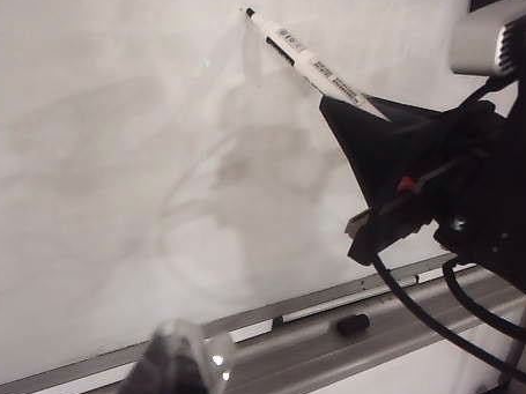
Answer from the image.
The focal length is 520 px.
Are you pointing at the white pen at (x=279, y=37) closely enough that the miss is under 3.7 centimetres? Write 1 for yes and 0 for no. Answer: 0
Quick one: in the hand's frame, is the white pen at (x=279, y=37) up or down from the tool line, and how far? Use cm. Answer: The up/down move of the end effector in its own frame that lines it up with the white pen at (x=279, y=37) is 7 centimetres up.
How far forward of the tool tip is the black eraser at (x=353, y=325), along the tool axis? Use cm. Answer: Approx. 25 centimetres.
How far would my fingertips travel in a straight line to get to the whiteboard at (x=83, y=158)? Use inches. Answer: approx 7 inches
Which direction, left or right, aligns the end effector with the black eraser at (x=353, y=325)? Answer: Should be right.
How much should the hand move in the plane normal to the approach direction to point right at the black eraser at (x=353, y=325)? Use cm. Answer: The gripper should go 15 centimetres to the right and 24 centimetres down.
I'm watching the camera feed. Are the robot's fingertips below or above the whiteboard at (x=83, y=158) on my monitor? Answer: In the picture, the robot's fingertips are below the whiteboard at (x=83, y=158).
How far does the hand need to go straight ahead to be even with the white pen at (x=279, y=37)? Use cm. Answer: 21 centimetres along the approach axis.
